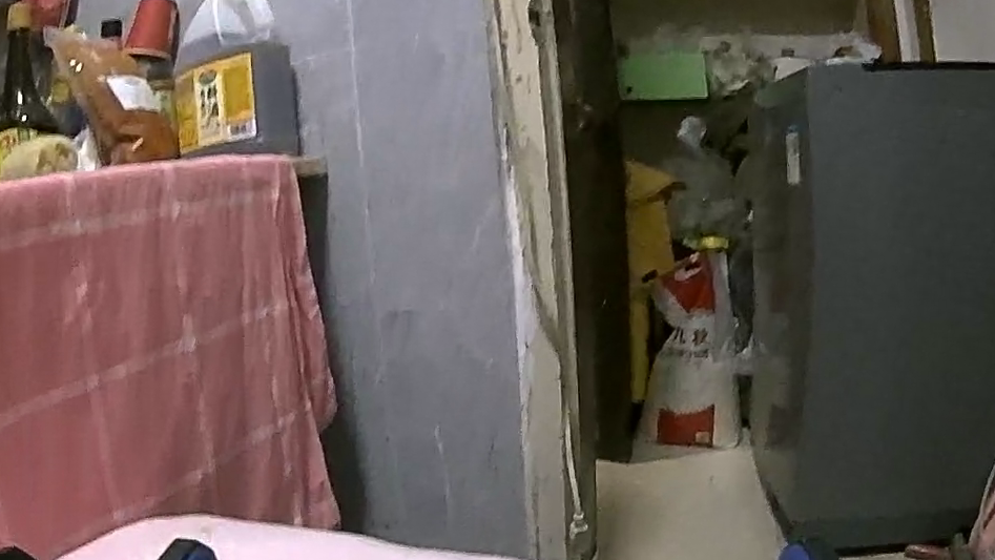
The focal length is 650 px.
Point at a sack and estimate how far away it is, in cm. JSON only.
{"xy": [690, 405], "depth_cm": 154.9}
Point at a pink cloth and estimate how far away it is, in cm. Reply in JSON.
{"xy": [55, 363], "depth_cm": 36.2}
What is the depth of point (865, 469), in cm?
96.8
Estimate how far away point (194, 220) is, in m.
0.48
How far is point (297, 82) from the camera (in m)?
0.67
